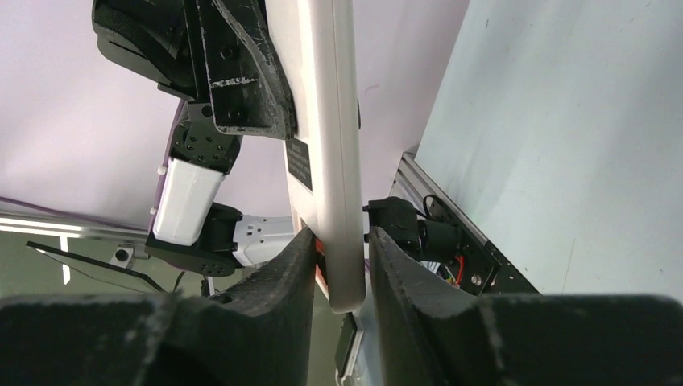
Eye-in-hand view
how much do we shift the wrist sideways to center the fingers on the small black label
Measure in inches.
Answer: Left: 0.7 inches
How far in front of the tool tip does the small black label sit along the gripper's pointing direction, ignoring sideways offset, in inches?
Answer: 0.5 inches
